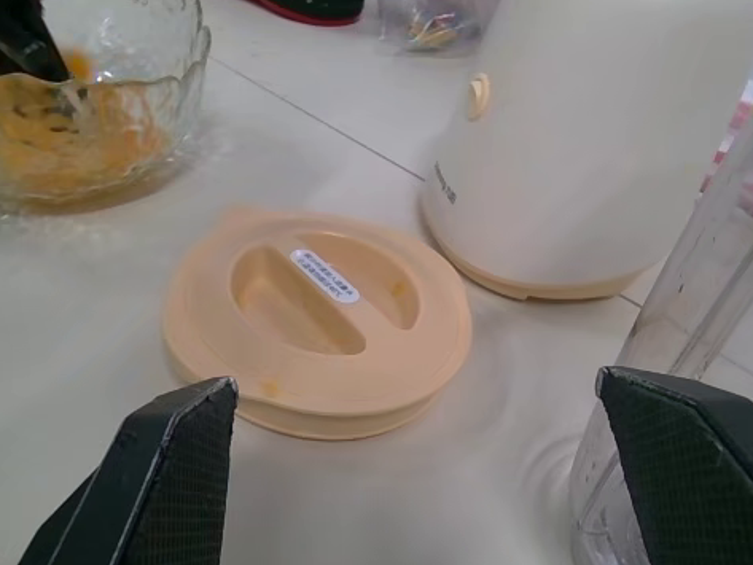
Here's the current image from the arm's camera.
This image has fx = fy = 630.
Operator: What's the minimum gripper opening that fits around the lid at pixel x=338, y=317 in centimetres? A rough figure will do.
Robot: ~13 cm
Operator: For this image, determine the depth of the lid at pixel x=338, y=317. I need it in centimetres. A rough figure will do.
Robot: ~27 cm
